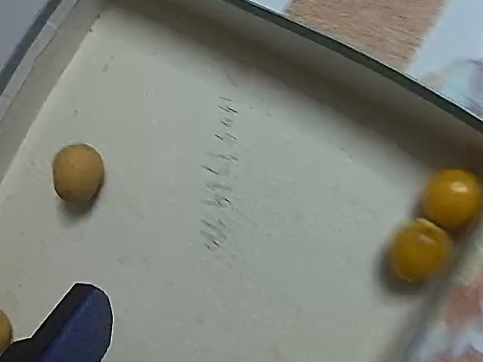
Operator: Counting items across the picture from one side, which side, left or right, should you count from for the tan round fruit at pixel (77, 168) to be counted after the yellow cherry tomato at pixel (421, 247)?
Robot: right
Operator: To line the yellow cherry tomato at pixel (421, 247) up horizontally with the tan round fruit at pixel (77, 168) in the image, which way should it slide, left or right?
Robot: left
